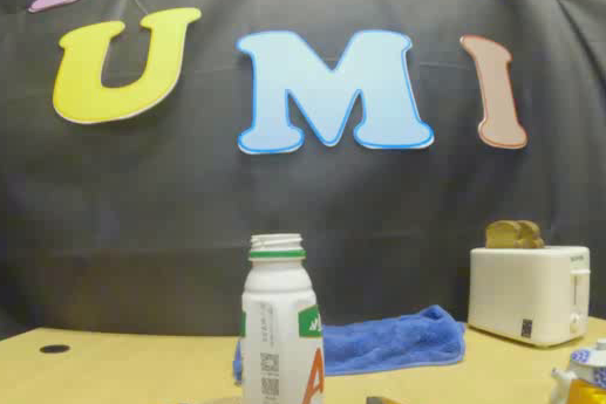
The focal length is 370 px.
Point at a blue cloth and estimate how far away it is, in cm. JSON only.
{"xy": [413, 340], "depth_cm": 50.1}
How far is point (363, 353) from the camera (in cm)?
49.1
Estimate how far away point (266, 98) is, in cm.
66.8
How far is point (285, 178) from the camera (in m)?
0.670
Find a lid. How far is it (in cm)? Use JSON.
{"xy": [272, 246], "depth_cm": 24.5}
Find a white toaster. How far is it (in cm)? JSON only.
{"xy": [528, 295], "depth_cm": 46.8}
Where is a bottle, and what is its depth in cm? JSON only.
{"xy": [277, 330], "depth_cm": 23.4}
